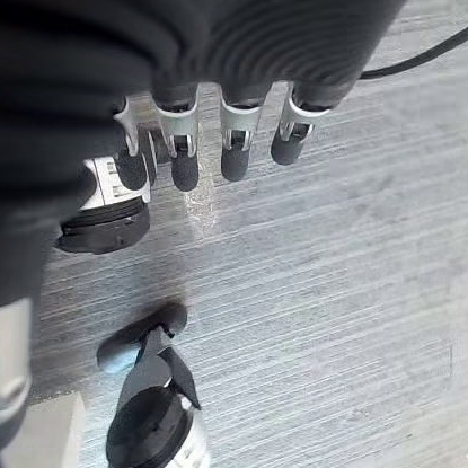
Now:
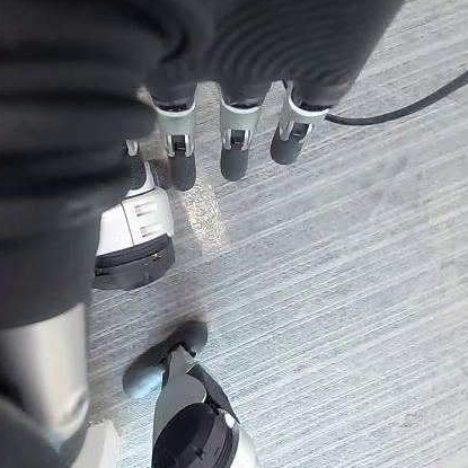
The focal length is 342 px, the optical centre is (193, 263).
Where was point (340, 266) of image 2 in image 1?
[318, 268]
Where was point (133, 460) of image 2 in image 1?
[97, 433]
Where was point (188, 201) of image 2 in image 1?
hidden
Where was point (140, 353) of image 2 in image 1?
[118, 329]
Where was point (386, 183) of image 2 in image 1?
[371, 197]
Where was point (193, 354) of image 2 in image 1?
[171, 335]
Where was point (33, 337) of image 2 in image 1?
moved
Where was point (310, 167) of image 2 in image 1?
[307, 170]
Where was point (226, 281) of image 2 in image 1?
[212, 269]
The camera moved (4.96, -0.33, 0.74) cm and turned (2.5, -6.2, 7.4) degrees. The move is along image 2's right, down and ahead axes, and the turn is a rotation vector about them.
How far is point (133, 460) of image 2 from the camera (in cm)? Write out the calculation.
Same point in image 1: (97, 433)
Lens distortion: small
With the camera's turn undone = (97, 433) rotated by (-2.5, 6.2, -7.4) degrees = (158, 457)
Parallax in x = 158 - 133 = 25 px
Pixels from centre = 158 - 193 = -35 px
Depth = (focal length · move right - pixels from centre · move ahead) / parallax = (342 · 4.96 - (-35) · 0.74) / 25 = (1696.32 - (-25.9)) / 25 = 1722.22 / 25 = 68.9 cm
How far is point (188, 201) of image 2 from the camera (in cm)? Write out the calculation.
Same point in image 1: hidden, so can't triangulate
Estimated depth ≈ 60.4 cm
